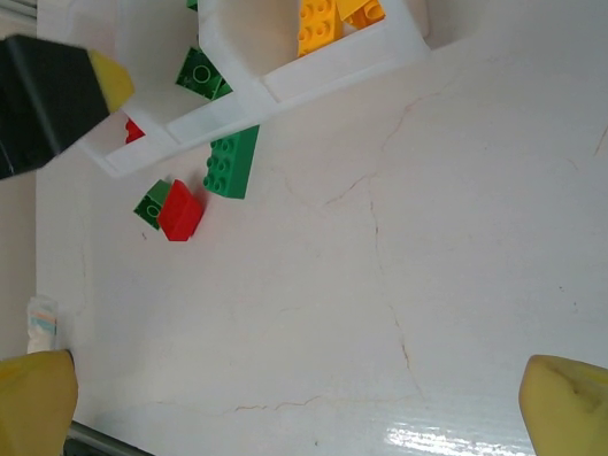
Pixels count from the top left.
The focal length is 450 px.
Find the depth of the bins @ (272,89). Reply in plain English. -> Along the camera's viewing axis, the bins @ (272,89) is 28.9 centimeters out.
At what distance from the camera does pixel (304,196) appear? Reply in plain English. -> The distance from the camera to pixel (304,196) is 32.6 centimeters.
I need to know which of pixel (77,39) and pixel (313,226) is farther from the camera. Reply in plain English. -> When pixel (77,39) and pixel (313,226) are compared by camera distance, the farther is pixel (77,39).
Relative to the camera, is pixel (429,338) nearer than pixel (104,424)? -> Yes.
